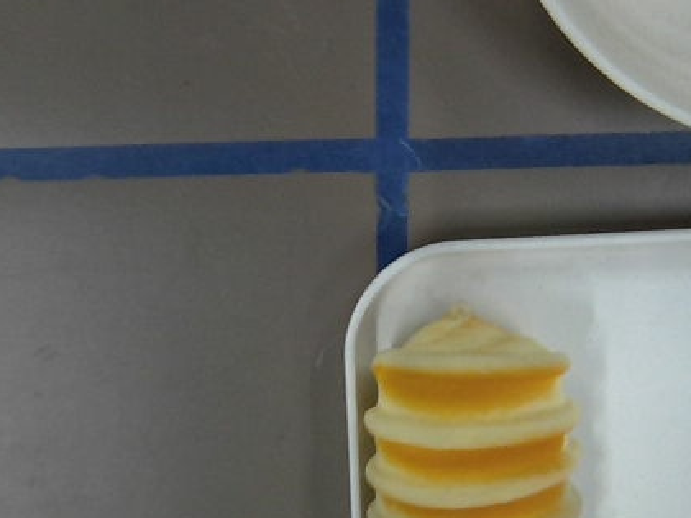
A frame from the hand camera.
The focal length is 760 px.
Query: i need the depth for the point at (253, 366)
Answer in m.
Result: 0.244m
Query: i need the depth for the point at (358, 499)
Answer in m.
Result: 0.241m
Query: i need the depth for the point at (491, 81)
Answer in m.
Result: 0.231m
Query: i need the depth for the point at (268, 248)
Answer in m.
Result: 0.237m
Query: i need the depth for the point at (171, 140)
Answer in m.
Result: 0.229m
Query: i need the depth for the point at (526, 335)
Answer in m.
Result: 0.244m
